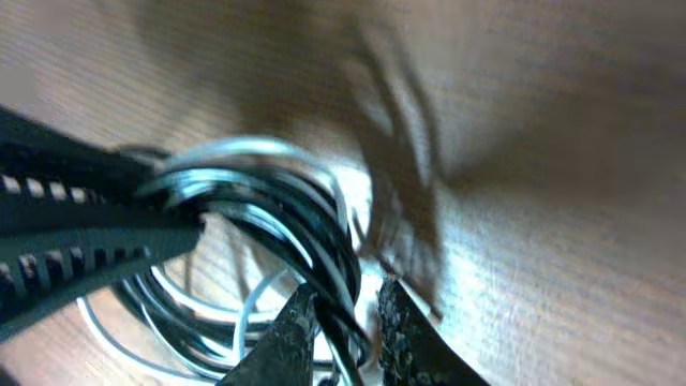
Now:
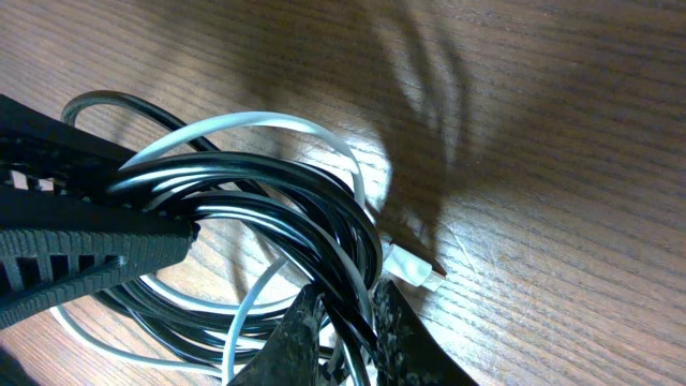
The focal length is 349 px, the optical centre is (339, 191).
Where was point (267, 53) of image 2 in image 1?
[260, 106]
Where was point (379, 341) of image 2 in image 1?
on the gripper
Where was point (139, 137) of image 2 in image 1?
hidden
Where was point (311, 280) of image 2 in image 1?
on the gripper
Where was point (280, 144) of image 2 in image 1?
hidden
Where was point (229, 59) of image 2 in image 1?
[227, 110]
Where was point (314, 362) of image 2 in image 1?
on the gripper
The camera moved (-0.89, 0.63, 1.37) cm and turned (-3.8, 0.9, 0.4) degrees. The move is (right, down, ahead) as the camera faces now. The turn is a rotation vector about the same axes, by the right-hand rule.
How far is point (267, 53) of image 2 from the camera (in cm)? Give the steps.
Same point in image 1: (260, 106)
Lens distortion: small
Corrected for the turn = (260, 106) rotated by (3.8, -0.9, -0.4) degrees = (252, 81)
Shift in y = 81 - 53 = 28 px
Pixels from centre = 81 - 191 = -110 px
Depth = (focal length * move down - pixels from centre * move ahead) / shift = (349 * 0.63 - (-110) * 1.37) / 28 = (219.87 - (-150.7)) / 28 = 370.57 / 28 = 13.2 cm
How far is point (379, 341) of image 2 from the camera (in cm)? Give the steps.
Same point in image 1: it moves with the camera, so can't triangulate
Estimated depth: about 7.0 cm
